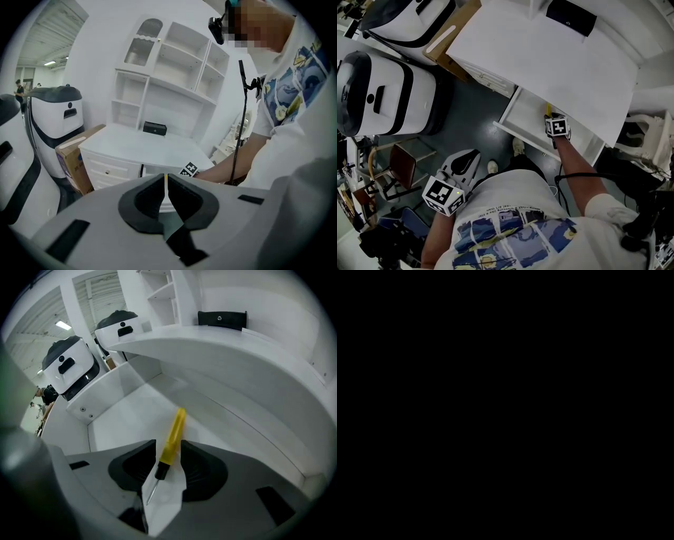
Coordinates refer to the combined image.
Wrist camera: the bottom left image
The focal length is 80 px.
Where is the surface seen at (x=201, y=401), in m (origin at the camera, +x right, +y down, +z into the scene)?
(0.067, -0.003, 0.159)

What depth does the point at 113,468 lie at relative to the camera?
36 millimetres

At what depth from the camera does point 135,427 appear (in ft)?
0.467

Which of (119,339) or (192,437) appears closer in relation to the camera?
(192,437)

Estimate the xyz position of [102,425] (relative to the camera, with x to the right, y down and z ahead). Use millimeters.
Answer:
(-161, 55, 152)

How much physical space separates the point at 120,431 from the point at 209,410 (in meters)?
0.179

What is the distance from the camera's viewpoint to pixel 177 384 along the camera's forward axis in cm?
20.1

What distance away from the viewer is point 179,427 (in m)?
0.118

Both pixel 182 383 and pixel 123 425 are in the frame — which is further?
pixel 182 383

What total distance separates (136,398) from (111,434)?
0.101m

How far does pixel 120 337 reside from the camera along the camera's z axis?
0.572 metres

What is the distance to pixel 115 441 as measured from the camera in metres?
0.127

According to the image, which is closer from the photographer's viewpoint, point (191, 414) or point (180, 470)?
point (180, 470)

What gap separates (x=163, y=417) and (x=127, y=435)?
77mm

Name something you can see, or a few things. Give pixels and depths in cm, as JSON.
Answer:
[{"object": "yellow-handled screwdriver", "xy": [173, 434], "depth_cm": 11.0}, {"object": "open white drawer", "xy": [123, 412], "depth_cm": 16.8}]

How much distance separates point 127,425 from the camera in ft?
0.479

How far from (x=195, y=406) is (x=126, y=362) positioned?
0.189 metres

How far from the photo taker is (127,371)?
0.582 feet
